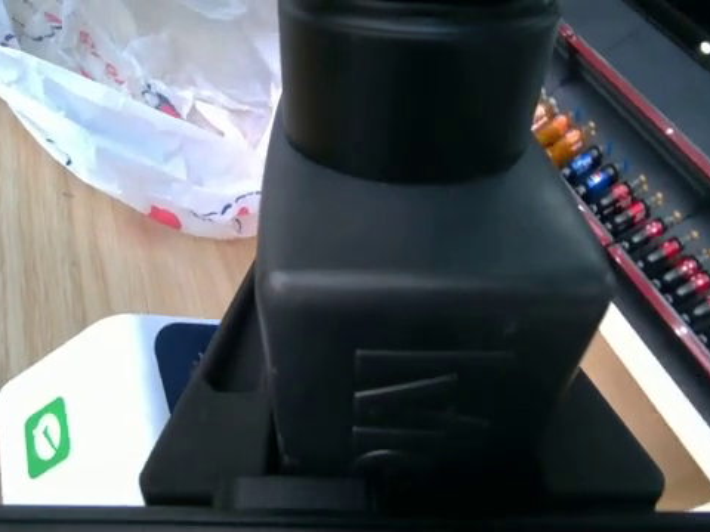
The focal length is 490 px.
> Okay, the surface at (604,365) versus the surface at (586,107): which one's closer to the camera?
The surface at (604,365)
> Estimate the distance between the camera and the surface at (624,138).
1.95m
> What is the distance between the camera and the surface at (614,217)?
1.83m
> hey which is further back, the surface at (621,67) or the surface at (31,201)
The surface at (621,67)
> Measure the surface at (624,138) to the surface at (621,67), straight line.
0.33m
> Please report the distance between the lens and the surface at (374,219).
0.06m
